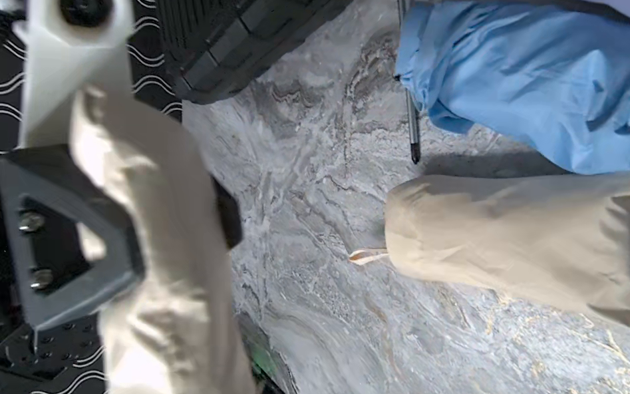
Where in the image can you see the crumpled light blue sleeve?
(549, 88)

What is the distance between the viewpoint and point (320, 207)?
449 mm

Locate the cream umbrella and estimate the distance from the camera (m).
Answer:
(169,316), 0.149 m

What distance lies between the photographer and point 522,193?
0.241m

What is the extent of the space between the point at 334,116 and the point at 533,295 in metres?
0.236

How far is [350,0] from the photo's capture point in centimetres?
36.4

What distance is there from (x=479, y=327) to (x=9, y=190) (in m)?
0.289

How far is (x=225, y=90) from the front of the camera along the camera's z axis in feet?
1.633

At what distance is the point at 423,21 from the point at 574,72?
0.107 meters

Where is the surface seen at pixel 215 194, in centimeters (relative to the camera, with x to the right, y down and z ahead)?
(-3.6, -0.1, 16.7)

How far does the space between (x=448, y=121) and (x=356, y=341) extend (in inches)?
9.25

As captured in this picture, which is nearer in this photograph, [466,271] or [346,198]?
[466,271]

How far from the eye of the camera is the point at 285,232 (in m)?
0.505

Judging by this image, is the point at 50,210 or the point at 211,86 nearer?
the point at 50,210

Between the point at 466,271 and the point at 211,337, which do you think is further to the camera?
the point at 466,271

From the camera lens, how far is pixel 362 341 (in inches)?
16.68

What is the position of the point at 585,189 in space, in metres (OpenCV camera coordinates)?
(0.134, -0.004, 0.213)

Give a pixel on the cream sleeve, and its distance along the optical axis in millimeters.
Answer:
(523, 239), 233 millimeters

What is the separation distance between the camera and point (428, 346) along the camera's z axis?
35.9 centimetres

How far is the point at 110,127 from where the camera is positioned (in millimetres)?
157
